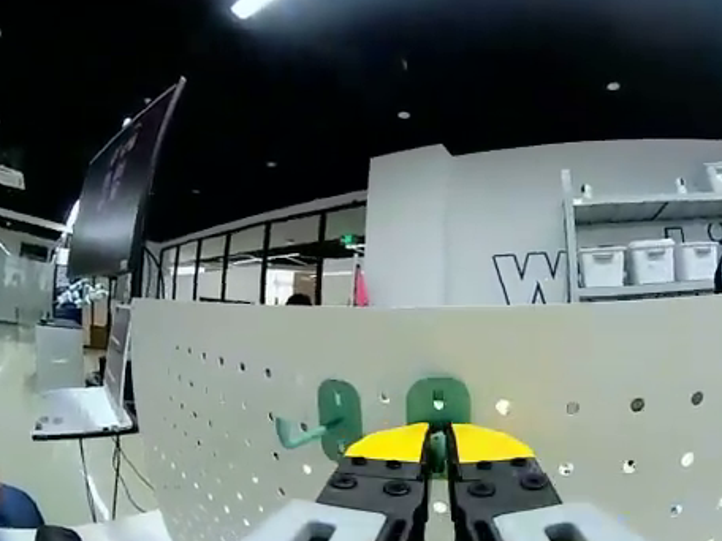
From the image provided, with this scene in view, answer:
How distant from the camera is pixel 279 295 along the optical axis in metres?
4.351

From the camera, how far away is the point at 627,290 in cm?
144.1

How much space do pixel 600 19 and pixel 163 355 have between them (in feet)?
7.622

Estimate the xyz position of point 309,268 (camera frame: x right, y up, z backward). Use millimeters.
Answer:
(-643, 28, -4140)

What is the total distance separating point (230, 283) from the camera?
192.76 inches

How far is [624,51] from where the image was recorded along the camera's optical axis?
50.17 inches

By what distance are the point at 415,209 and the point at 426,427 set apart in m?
2.731

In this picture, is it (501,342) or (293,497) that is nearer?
(501,342)

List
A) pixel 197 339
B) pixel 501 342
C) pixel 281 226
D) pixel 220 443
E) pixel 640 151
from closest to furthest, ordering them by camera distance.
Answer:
1. pixel 501 342
2. pixel 220 443
3. pixel 197 339
4. pixel 640 151
5. pixel 281 226

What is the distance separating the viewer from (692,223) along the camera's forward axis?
1583 millimetres

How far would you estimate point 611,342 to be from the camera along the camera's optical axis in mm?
91

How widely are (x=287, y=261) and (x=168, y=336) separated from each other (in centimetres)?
417.0

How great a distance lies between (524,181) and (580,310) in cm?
274.4

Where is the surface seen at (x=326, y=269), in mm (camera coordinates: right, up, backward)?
(-409, 9, -3998)

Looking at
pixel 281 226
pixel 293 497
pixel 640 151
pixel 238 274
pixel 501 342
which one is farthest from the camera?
pixel 238 274

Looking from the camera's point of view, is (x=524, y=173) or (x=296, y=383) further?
(x=524, y=173)

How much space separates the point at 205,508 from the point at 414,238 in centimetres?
259.3

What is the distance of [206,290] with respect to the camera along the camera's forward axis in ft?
16.825

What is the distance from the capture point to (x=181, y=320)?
0.250 m

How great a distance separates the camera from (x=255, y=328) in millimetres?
190

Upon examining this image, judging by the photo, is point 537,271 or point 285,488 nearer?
point 285,488

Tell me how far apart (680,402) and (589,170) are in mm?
2794

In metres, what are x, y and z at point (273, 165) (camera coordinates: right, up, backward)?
(-0.976, 1.102, -3.390)
